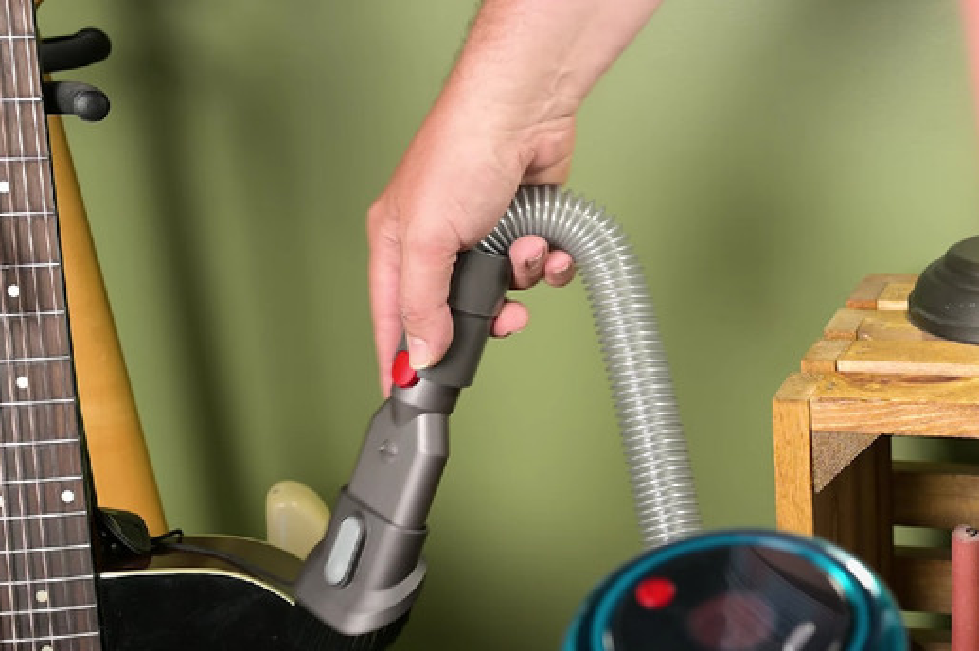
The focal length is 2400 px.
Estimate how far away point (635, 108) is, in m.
2.102
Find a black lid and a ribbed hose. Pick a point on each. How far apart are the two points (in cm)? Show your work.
Black lid: at (729, 627), depth ≈ 104.3 cm
Ribbed hose: at (620, 351), depth ≈ 156.5 cm
Difference across the image ≈ 13.4 cm
Depth difference = 156.5 − 104.3 = 52.2 cm
Straight-line distance = √(difference across the image² + depth difference²) = √(13.4² + 52.2²) = 53.9 cm
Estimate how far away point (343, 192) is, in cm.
224.9
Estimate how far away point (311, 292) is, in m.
2.312
